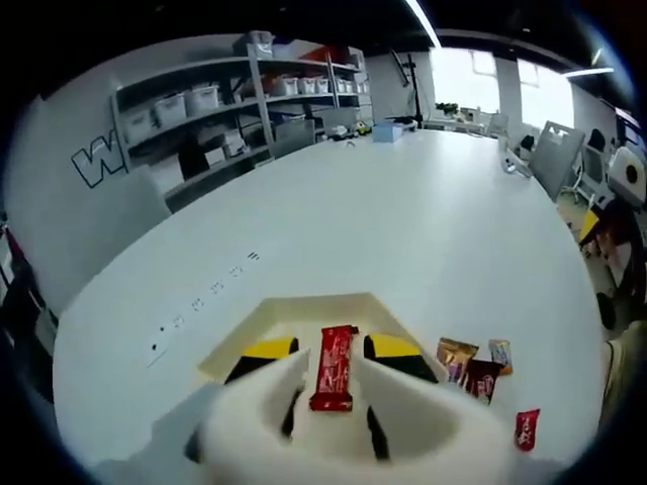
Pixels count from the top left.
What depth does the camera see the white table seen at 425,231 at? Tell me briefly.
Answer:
From where the picture was taken, the white table seen at 425,231 is about 32.7cm away.
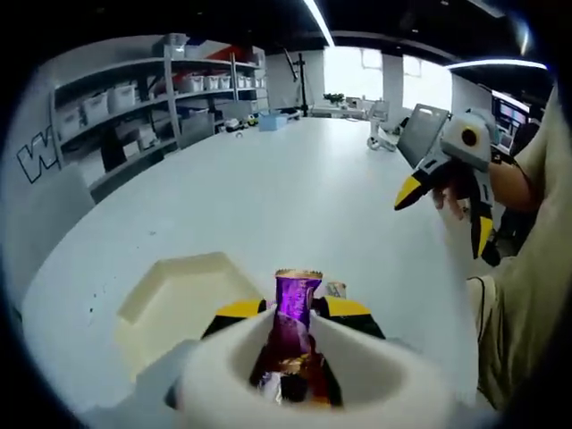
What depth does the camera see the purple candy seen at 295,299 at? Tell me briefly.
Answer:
From where the picture was taken, the purple candy seen at 295,299 is about 12.8cm away.
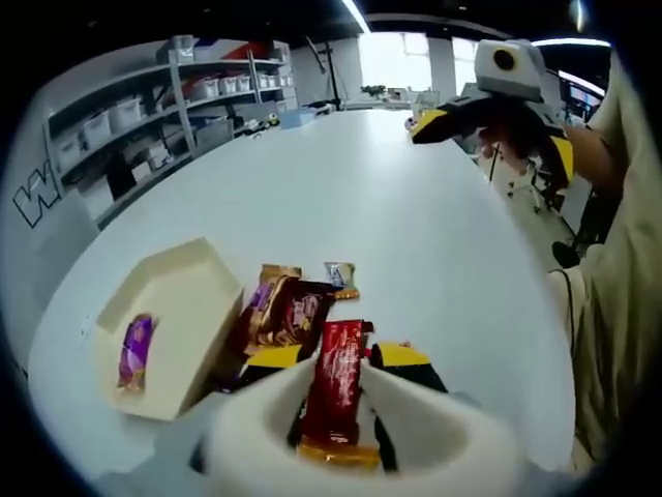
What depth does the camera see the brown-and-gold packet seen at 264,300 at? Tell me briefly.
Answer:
From where the picture was taken, the brown-and-gold packet seen at 264,300 is about 16.3cm away.
